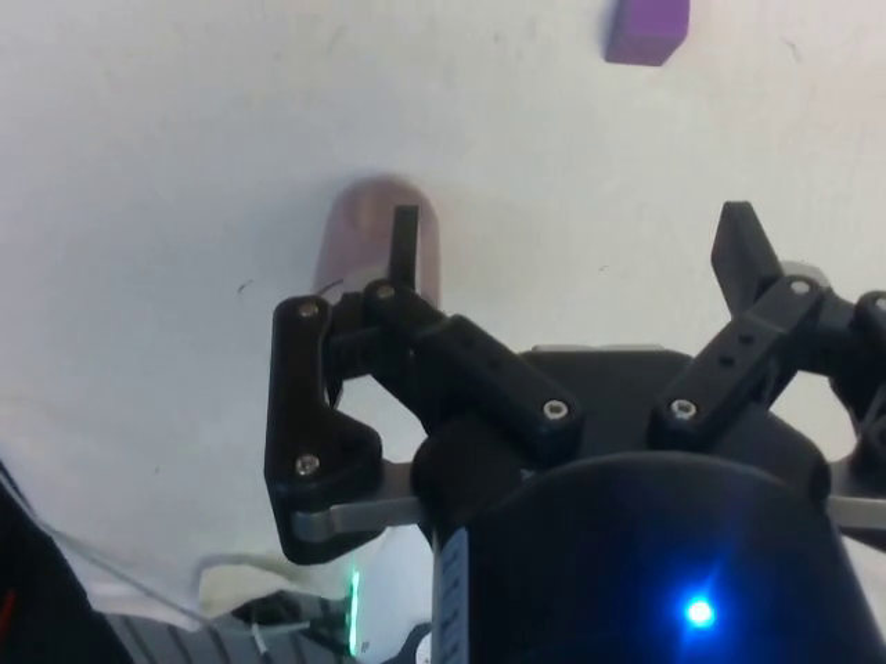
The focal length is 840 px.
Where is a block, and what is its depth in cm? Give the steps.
Position in the image: (651, 28)
Edges: (611, 33), (687, 33)
Span in the image = 687 - 611 = 76 px
True span ≈ 3.7 cm
Depth = focal length × true span / span in the image = 840 × 3.7 / 76 = 40.9 cm
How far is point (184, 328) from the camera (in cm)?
56.4
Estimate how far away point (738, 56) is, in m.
0.427
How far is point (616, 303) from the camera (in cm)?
54.8
